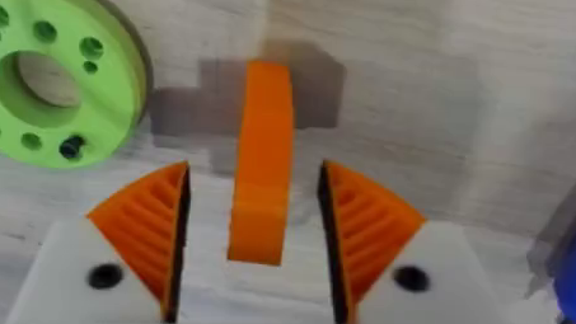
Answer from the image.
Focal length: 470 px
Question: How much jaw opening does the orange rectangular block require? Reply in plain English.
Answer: The span of the orange rectangular block from edge to edge is 1.9 cm.

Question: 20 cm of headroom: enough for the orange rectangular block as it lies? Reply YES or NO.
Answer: YES

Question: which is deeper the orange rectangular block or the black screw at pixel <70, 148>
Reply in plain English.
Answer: In terms of distance to the camera, between the orange rectangular block and the black screw at pixel <70, 148> the larger belongs to the black screw.

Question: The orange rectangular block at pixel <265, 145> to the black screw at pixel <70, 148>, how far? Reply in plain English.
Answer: Measured point to point, the orange rectangular block at pixel <265, 145> and the black screw at pixel <70, 148> are 10.1 cm apart.

